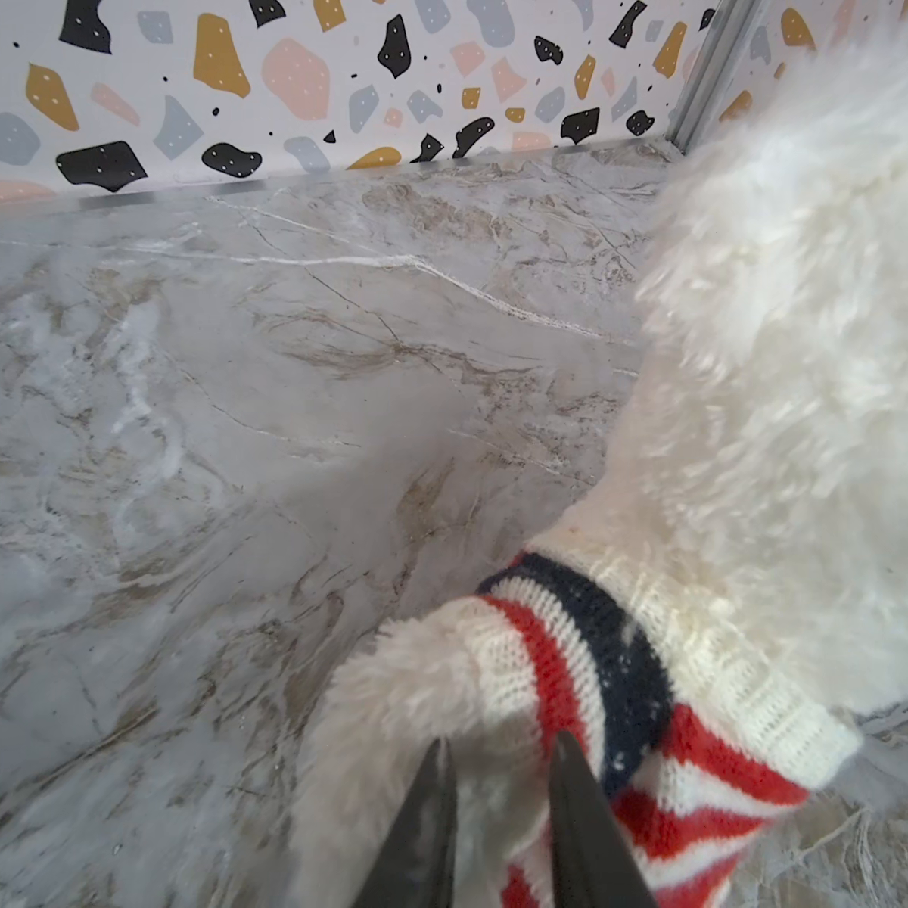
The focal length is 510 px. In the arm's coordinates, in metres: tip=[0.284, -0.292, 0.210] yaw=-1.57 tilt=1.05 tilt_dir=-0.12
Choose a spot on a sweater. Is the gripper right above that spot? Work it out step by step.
Sweater: at (688, 754)
Spot straight below the gripper: (496, 774)
Gap right in the image ≈ 0.039 m
Gap up in the image ≈ 0.003 m
Image right, in the arm's axes = (cos(yaw), sin(yaw)) = (cos(-1.57), sin(-1.57)) = (0.001, -1.000)
Image up, in the arm's axes = (-sin(yaw), cos(yaw)) = (1.000, 0.001)
Move = gap right * image right + gap up * image up = 0.039 * (0.001, -1.000) + 0.003 * (1.000, 0.001) = (0.003, -0.039) m
Goal = tip + move = (0.284, -0.292) + (0.003, -0.039) = (0.287, -0.331) m
Distance to move = sqrt(0.003^2 + (-0.039)^2) = 0.039 m
Lined up (within 0.02 m)? 0.039 >= 0.02, so no
